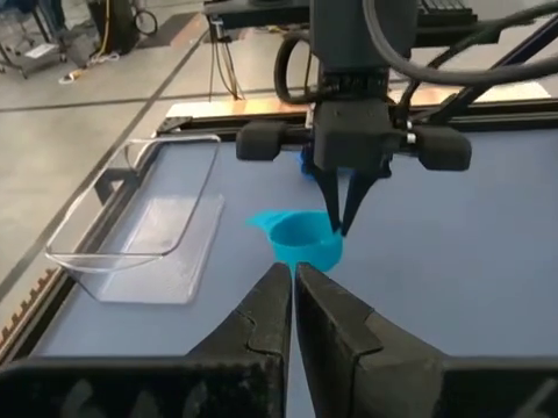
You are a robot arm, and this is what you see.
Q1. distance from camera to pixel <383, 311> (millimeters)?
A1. 403 mm

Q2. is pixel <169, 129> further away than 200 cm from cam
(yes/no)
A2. no

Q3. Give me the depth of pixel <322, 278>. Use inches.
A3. 3.7 in

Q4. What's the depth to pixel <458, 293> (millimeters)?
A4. 413 mm

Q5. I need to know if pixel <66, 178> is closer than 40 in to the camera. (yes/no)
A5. no

